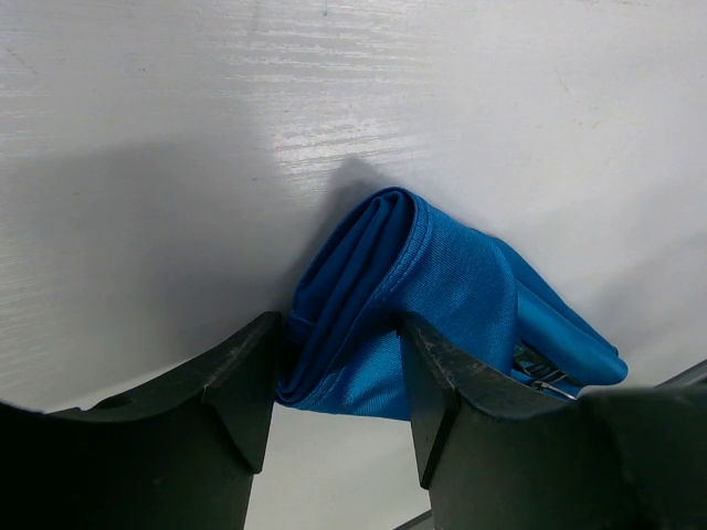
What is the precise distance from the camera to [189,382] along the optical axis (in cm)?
8.4

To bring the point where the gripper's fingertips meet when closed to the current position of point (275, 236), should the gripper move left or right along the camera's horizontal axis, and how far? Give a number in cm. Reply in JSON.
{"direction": "left", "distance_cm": 1.9}

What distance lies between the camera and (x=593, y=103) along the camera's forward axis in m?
0.169

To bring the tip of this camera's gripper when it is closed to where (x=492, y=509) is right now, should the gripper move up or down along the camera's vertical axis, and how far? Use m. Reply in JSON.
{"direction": "down", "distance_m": 0.017}

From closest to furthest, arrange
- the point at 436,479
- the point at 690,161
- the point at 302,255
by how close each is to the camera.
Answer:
the point at 436,479 < the point at 302,255 < the point at 690,161

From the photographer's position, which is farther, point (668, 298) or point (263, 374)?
point (668, 298)

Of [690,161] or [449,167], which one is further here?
[690,161]

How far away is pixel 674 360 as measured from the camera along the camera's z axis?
406 mm

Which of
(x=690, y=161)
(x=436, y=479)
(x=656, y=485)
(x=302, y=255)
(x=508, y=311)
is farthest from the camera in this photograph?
(x=690, y=161)

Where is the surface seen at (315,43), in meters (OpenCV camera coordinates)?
(-0.010, -0.058, 0.109)

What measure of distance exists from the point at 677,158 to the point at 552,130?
4.09 inches

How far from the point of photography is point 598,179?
196 mm

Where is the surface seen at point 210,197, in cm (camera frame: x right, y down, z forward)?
(-4.0, -2.0, 11.7)

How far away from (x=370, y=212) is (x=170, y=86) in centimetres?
6.6

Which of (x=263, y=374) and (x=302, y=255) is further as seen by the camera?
(x=302, y=255)

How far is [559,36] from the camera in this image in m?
0.144

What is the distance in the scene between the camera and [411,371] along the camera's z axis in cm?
12.1

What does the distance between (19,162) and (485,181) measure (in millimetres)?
142

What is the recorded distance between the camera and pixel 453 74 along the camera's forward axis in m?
0.133

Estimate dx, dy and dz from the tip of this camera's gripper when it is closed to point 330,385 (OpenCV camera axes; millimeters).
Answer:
(-3, 23, -1)

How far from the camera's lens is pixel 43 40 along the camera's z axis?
85 mm

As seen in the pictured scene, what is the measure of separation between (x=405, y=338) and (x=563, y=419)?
9.1cm

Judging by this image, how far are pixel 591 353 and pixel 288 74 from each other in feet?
0.683

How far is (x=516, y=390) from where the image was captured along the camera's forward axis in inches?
3.05

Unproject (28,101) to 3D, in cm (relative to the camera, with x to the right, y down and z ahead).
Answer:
(-6.8, -3.5, 8.8)

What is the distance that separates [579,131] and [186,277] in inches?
6.26

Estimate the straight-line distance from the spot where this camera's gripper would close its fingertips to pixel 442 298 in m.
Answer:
0.038
